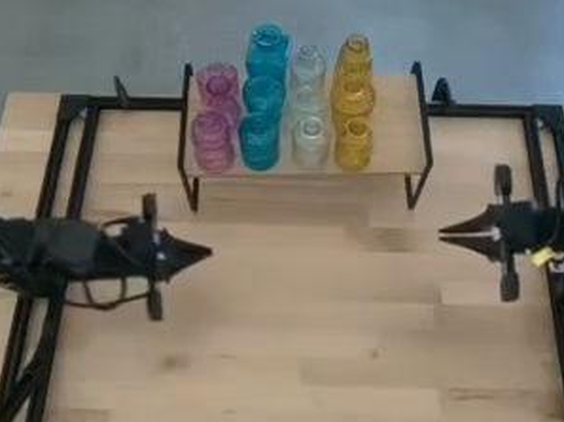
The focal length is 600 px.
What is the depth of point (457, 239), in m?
0.82
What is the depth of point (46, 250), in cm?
81.3
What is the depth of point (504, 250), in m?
0.80
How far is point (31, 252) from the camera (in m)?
0.82
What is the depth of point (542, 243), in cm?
72.8
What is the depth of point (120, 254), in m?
0.84
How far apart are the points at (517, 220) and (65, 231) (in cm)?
56.7
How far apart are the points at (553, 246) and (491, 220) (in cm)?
8.4
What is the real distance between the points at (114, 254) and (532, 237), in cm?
55.2
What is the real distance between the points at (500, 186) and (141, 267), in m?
0.50
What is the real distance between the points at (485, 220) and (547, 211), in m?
0.08
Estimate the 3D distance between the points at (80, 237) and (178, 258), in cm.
15.1
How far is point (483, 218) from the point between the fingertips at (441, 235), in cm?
6.2
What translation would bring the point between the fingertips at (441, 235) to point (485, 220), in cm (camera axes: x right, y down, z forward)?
5.0, -2.2, -3.2
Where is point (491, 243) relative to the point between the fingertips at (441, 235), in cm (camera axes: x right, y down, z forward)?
5.3, 0.7, -4.8
